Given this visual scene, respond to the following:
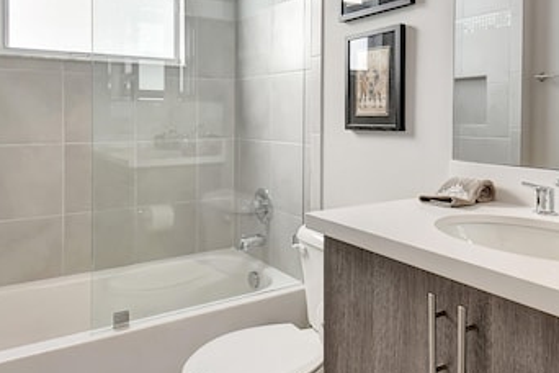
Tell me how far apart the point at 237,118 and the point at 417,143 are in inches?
38.7

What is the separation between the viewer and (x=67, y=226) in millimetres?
2356

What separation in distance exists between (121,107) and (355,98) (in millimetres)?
954

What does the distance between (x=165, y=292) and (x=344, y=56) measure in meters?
1.17

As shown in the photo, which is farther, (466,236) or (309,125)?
(309,125)

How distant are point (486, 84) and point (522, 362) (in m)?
0.82

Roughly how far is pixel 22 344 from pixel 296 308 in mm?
1218

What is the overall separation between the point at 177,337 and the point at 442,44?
1.37 metres

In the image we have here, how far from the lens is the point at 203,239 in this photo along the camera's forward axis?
7.16 feet

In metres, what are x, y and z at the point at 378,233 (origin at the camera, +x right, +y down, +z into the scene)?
(0.19, 0.09, 0.92)

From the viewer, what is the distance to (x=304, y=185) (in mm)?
2094

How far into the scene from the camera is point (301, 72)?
2.05 meters

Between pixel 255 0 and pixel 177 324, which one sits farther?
pixel 255 0

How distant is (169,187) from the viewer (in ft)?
6.94

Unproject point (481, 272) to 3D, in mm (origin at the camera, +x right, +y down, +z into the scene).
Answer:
(297, 124, 713)

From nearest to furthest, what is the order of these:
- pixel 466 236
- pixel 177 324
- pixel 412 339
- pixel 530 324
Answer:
pixel 530 324 < pixel 412 339 < pixel 466 236 < pixel 177 324

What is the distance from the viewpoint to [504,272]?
687 millimetres

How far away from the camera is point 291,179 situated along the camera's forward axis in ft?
7.06

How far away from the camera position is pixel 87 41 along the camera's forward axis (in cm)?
236

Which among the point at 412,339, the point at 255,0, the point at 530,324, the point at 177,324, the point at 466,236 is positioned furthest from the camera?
the point at 255,0

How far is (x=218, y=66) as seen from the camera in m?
2.15

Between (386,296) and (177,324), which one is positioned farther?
(177,324)

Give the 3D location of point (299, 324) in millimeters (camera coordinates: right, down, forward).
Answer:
(89, 593, 2122)
